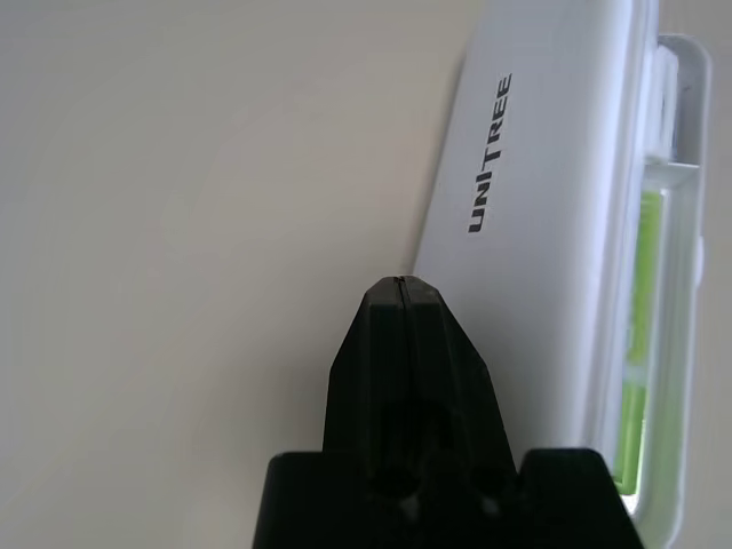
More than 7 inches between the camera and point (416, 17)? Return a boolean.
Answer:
True
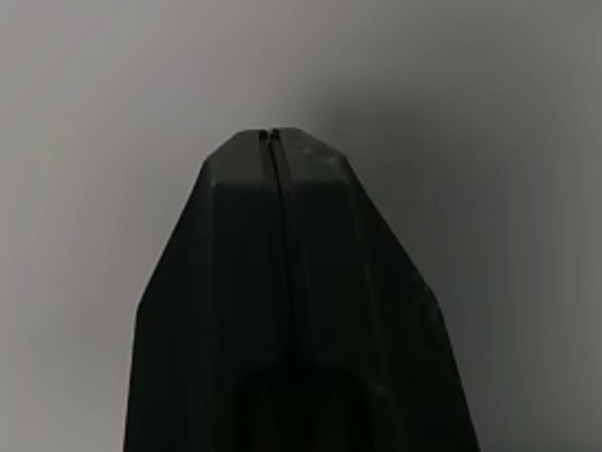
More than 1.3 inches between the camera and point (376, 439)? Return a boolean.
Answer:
True
